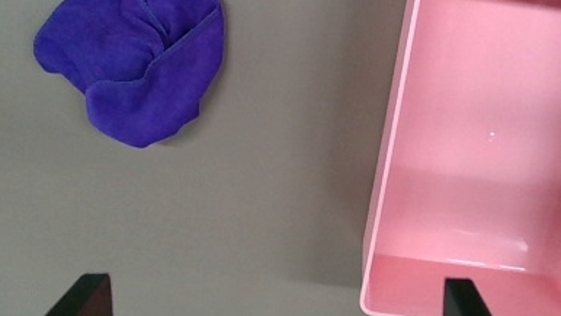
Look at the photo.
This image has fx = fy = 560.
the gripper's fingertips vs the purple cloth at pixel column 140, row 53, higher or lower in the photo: Lower.
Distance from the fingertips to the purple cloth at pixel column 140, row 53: 42cm.
